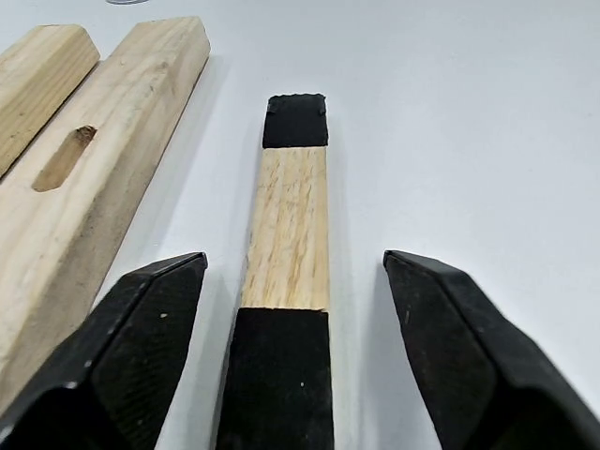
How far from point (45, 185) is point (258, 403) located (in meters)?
0.110

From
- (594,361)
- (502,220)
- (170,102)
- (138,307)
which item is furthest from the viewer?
(170,102)

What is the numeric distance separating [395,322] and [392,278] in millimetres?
14

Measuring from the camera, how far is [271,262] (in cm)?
9.0

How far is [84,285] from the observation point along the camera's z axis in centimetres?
9.4

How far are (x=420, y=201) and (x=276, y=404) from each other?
90mm

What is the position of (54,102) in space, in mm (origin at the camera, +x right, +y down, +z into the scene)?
(-123, -70, 142)

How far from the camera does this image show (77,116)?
0.124 m

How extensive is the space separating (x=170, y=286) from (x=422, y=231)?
8.9 centimetres

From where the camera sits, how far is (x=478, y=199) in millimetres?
113

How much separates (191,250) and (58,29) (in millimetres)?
158

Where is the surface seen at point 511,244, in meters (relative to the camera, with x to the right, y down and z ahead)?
(0.077, 0.001, 0.103)

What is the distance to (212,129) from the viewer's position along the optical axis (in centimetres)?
14.5

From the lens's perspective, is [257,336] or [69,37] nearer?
[257,336]

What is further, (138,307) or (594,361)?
(594,361)

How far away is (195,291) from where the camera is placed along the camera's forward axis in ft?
0.287

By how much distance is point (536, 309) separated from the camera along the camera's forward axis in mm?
92

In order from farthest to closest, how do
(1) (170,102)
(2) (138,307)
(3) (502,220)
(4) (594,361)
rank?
(1) (170,102) → (3) (502,220) → (4) (594,361) → (2) (138,307)

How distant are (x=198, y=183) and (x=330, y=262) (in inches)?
2.74

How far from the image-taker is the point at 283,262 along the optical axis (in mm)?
90

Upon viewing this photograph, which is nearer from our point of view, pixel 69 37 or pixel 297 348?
pixel 297 348

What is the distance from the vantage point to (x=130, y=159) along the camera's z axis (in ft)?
0.379

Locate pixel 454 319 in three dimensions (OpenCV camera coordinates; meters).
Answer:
(0.033, 0.016, 0.061)
